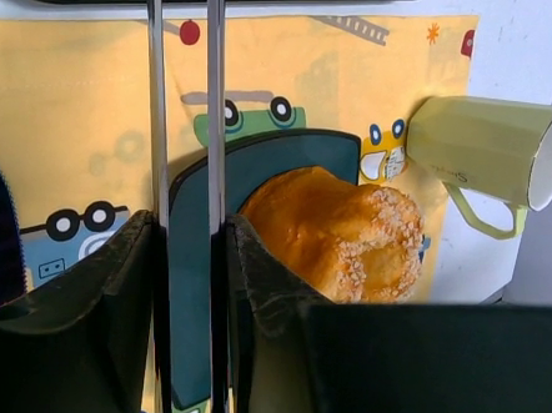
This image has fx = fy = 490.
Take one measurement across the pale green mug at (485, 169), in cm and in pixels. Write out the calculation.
Physical size ≈ 11.7 cm
Edges: (479, 230), (494, 100)
Apparent size = √((494 − 479)² + (230 − 100)²) = 131 px
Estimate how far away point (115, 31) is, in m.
0.252
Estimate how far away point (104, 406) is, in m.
0.079
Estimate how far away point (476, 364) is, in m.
0.032
